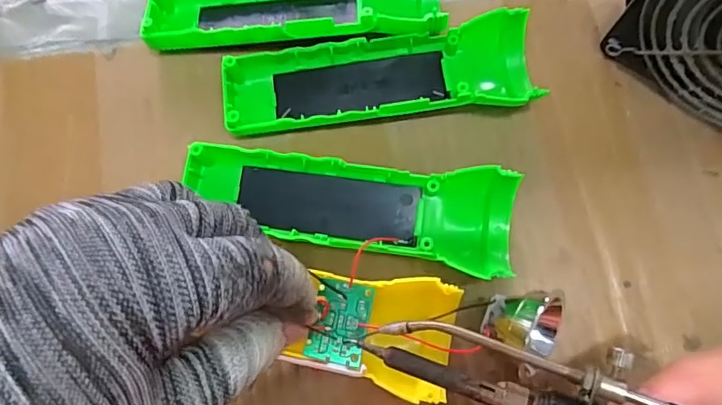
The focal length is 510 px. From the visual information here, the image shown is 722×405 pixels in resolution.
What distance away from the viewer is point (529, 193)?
0.270m

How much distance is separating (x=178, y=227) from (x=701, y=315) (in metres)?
0.250

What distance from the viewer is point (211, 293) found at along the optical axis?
5.89 inches

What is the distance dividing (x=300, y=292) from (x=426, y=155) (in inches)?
4.73

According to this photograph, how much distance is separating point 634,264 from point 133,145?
0.269 m

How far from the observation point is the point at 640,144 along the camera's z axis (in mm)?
279

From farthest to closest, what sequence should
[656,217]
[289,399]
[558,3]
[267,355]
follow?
[558,3] → [656,217] → [289,399] → [267,355]

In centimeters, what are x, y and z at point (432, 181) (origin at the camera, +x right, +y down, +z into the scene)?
(3.4, -1.0, 24.5)

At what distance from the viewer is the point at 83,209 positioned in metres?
0.148

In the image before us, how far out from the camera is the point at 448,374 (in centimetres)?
18.6

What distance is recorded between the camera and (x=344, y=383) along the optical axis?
24.0cm

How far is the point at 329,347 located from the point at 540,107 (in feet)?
0.563

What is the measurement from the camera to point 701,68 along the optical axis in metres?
0.256

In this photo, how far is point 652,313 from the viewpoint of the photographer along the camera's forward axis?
25.5 centimetres

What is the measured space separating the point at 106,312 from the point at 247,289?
42 millimetres

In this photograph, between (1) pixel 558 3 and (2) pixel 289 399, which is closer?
(2) pixel 289 399

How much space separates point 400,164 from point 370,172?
2.8 centimetres

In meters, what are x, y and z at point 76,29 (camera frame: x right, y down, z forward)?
(-0.165, -0.100, 0.293)

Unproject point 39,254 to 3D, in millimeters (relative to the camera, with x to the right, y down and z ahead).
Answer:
(-86, 14, 135)

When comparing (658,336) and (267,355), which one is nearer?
(267,355)

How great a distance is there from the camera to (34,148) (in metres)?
0.267

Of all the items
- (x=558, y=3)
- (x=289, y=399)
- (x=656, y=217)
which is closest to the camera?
(x=289, y=399)

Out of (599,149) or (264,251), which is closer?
(264,251)
